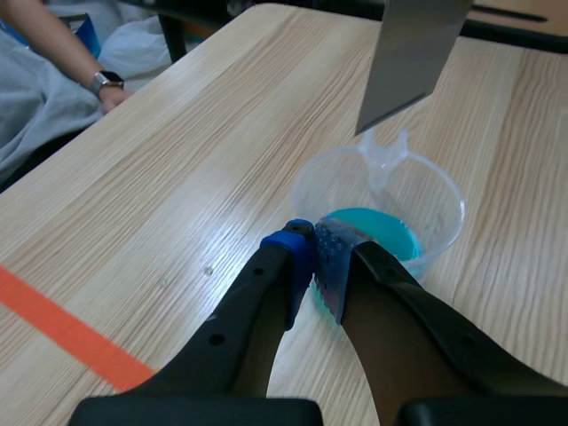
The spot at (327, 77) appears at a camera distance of 42.1 cm.
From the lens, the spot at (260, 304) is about 7.4 cm away.
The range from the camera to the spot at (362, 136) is 35.1 cm.
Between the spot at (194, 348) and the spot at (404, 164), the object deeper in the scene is the spot at (404, 164).
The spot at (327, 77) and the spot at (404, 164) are 24.8 cm apart.
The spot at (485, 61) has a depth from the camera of 42.8 cm.
